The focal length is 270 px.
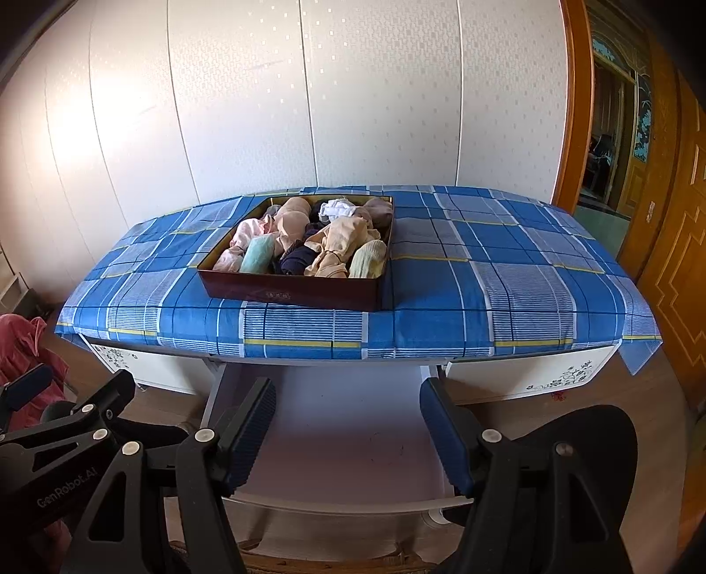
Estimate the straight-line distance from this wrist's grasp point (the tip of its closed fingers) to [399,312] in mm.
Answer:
229

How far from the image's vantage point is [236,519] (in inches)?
18.17

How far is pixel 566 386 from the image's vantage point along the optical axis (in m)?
0.53

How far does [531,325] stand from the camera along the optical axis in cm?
32.5

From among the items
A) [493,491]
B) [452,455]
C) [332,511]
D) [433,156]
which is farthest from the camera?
[433,156]

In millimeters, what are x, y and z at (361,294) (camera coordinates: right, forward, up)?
(18, 328, 17)

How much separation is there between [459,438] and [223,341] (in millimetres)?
359

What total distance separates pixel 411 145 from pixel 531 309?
519 mm

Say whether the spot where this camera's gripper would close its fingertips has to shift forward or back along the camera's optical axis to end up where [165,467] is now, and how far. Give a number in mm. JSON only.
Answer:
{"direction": "back", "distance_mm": 71}

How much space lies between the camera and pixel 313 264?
1.188 ft

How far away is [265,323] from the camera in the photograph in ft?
1.17

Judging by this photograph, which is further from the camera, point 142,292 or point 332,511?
point 142,292

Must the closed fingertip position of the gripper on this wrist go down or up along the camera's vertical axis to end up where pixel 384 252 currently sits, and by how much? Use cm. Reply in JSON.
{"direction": "up", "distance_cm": 10.8}

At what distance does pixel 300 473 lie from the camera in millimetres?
427

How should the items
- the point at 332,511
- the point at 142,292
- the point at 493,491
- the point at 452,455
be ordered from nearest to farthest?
the point at 493,491 → the point at 452,455 → the point at 332,511 → the point at 142,292

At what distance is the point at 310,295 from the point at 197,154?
65.4 centimetres

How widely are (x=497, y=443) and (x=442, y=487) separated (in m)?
0.42

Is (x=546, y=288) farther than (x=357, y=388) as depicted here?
No

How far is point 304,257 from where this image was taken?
1.215 feet

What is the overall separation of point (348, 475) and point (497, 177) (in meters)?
0.83

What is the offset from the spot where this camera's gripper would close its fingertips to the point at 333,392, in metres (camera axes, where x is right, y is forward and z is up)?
(-0.027, 0.427, -0.140)

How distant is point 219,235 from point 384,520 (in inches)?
28.64

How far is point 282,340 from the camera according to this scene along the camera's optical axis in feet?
1.15

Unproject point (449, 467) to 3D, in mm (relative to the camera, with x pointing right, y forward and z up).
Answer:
(35, 75, -53)

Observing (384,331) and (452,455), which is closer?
(452,455)

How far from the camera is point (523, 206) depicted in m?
0.58

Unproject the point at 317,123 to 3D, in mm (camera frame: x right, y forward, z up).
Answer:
(-74, 579, 475)
